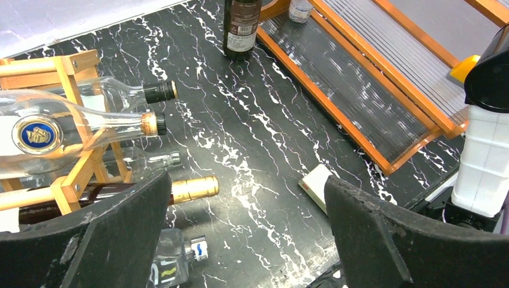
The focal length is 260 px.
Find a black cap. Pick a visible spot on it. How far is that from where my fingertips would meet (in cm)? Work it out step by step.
Where the fingertips would meet: at (245, 177), depth ≈ 14.9 cm
Black cap: at (159, 92), depth ≈ 38.1 cm
Forward = object depth - fingertip depth = 38.1 - 14.9 = 23.2 cm
Right of the fingertips ≈ -13.0 cm
Down from the fingertips ≈ -9.7 cm
Straight-line distance = √(forward² + right² + down²) = √(23.2² + (-13.0)² + (-9.7)²) = 28.3 cm
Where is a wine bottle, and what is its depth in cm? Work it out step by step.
Location: (237, 46)
Edges: (224, 28), (256, 30)
Span in pixels = √((256 - 224)² + (30 - 28)²) = 32 px
Physical span ≈ 6.7 cm
Distance = focal length × physical span / span in pixels = 260 × 6.7 / 32 = 54.4 cm
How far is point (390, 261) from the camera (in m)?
0.08
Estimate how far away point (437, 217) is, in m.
0.47
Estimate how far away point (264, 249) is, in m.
0.46
